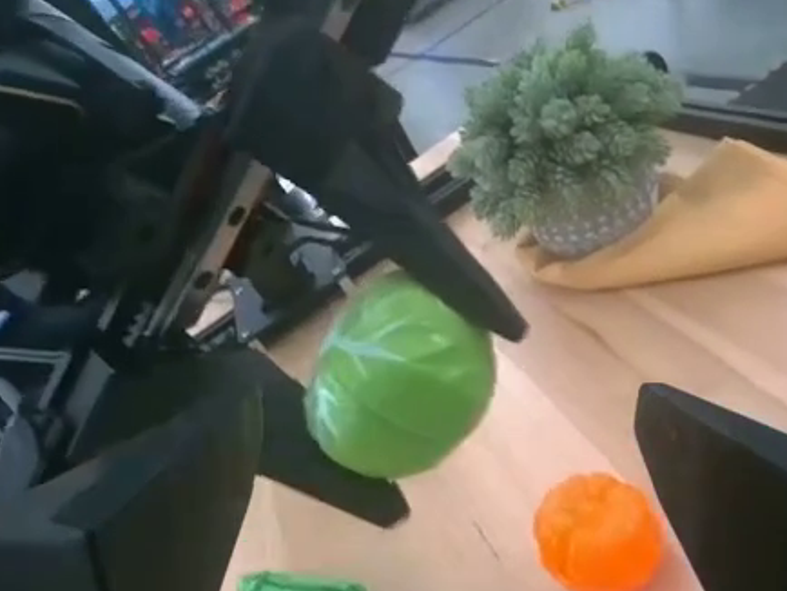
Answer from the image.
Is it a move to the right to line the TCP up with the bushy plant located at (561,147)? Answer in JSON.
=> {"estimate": true}
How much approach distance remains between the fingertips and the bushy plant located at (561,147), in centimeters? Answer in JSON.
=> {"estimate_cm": 26.2}
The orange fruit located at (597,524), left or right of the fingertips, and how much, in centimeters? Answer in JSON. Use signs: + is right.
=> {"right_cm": 6.9}
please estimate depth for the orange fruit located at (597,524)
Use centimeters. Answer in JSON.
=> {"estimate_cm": 24.0}
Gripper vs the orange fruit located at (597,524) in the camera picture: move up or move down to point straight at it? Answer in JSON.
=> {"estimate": "down"}
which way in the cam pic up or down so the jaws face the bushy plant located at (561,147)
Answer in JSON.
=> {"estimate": "up"}
